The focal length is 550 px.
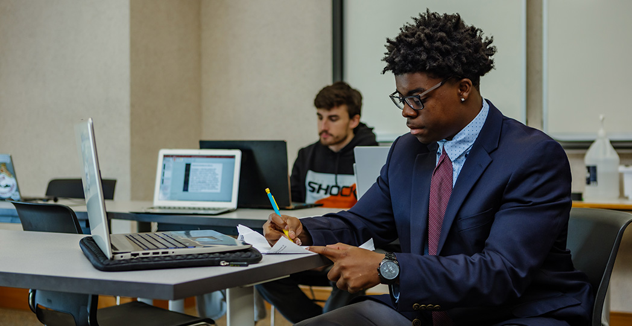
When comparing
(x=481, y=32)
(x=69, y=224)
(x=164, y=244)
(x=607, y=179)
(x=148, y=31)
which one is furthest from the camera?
(x=148, y=31)

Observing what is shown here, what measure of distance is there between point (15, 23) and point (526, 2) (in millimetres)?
3408

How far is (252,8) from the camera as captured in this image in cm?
399

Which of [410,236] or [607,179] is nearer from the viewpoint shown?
[410,236]

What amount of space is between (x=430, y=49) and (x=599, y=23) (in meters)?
2.22

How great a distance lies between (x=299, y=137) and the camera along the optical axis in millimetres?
3857

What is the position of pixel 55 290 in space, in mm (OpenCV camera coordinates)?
(-454, 221, 955)

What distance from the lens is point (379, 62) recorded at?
11.7 ft

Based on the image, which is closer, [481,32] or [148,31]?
[481,32]

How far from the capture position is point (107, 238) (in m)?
0.98

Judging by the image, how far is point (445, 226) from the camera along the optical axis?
51.3 inches

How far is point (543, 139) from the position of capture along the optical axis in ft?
4.13

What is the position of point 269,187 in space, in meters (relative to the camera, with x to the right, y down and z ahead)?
(-0.21, 0.11, 2.50)

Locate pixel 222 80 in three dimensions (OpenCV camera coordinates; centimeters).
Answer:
(-71, -62, 413)

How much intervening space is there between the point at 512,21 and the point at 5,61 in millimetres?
3423

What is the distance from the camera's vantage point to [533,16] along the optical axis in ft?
10.6

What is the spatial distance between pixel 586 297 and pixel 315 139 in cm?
267

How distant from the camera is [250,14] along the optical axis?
4000mm

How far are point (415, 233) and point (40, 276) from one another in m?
0.85

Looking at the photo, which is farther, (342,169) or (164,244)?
(342,169)

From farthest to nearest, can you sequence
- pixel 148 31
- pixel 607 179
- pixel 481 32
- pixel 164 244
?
pixel 148 31 > pixel 607 179 > pixel 481 32 > pixel 164 244

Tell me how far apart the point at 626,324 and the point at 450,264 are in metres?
2.45

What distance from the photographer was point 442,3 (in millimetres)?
3420
